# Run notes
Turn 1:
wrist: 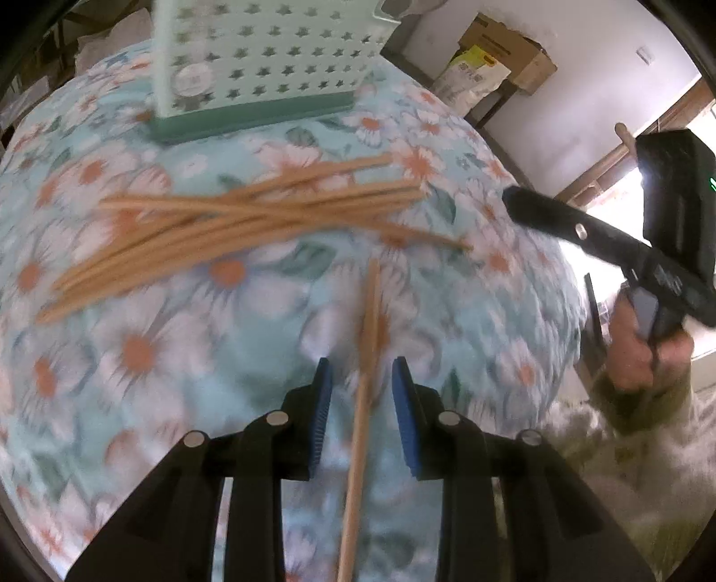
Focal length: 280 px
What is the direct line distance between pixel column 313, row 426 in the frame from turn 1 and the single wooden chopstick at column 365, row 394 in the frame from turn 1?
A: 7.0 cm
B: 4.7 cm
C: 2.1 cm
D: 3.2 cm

B: 4.7 cm

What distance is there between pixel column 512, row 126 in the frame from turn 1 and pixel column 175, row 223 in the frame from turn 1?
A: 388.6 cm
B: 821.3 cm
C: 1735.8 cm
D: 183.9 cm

D: 183.9 cm

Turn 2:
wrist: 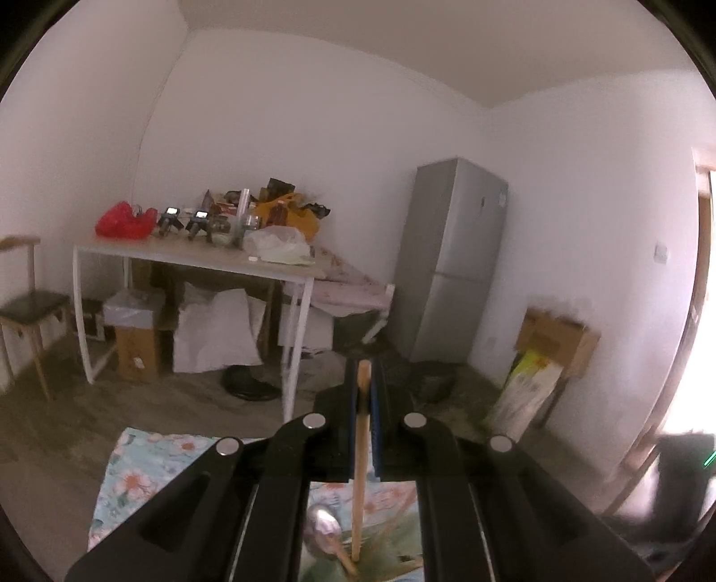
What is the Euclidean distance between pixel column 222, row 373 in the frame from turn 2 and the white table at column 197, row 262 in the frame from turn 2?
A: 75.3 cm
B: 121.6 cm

A: 75.3 cm

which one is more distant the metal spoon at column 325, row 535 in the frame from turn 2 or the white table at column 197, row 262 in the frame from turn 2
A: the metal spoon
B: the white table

B: the white table

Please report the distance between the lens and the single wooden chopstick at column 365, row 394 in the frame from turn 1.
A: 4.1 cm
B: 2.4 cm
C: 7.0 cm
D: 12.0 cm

D: 12.0 cm

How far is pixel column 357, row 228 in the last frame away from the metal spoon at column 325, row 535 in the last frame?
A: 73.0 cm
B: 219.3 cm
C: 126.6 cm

B: 219.3 cm

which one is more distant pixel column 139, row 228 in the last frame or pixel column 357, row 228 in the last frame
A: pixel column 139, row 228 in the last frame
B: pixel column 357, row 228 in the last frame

B: pixel column 357, row 228 in the last frame

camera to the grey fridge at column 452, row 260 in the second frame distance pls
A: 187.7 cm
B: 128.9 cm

A: 187.7 cm

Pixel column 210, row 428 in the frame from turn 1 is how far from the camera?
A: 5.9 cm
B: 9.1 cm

B: 9.1 cm

